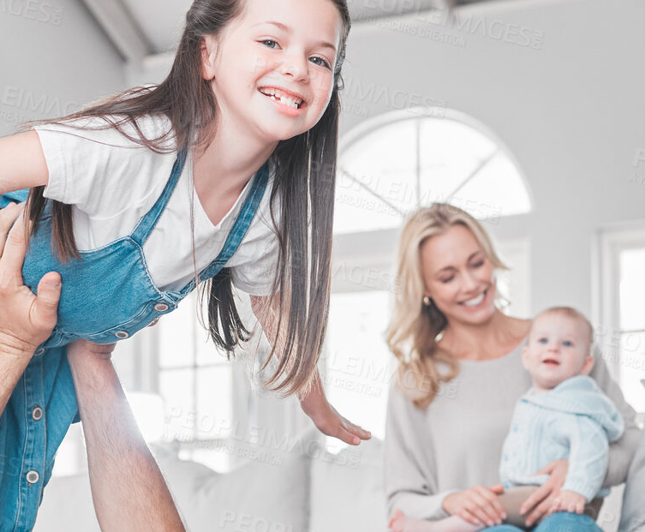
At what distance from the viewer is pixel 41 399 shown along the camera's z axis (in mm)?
1421

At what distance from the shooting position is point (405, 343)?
268 centimetres

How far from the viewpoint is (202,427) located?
6037 mm

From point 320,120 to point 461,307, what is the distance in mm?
1401

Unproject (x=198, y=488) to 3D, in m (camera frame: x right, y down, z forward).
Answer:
(-0.34, 0.61, 3.32)

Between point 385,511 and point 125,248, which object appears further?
point 385,511

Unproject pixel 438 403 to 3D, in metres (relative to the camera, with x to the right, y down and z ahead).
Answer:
(0.25, 0.30, 2.68)

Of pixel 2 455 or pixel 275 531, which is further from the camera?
pixel 275 531

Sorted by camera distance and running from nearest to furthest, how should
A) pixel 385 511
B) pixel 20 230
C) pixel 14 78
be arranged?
1. pixel 20 230
2. pixel 385 511
3. pixel 14 78

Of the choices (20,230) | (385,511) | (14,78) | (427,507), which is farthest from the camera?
(14,78)

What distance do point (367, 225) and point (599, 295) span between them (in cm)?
116

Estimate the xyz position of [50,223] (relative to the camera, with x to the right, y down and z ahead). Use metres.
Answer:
(-0.29, -0.05, 1.28)

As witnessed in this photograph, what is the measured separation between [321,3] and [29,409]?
0.57 meters

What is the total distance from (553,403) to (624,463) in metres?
0.20

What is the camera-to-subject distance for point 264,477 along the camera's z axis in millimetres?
3282

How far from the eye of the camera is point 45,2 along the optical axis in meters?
5.86

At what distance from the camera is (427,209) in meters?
2.69

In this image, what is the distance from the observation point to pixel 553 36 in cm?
577

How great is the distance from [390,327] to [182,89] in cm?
149

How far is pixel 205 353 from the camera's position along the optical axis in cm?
615

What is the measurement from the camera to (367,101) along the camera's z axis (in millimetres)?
6000

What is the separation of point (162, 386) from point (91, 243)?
5020 millimetres

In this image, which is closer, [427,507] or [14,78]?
[427,507]
